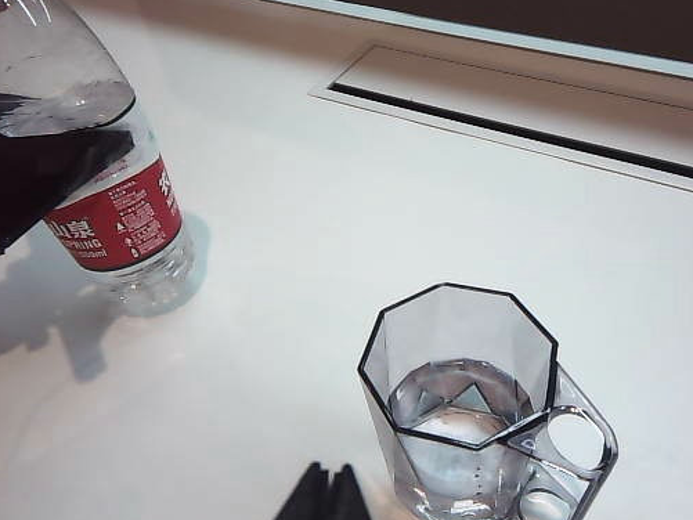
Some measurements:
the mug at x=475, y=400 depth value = 0.33 metres
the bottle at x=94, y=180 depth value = 0.34 metres
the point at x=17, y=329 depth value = 0.44 metres
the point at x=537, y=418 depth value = 0.23 metres
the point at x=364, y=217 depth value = 0.48 metres
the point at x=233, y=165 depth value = 0.54 metres
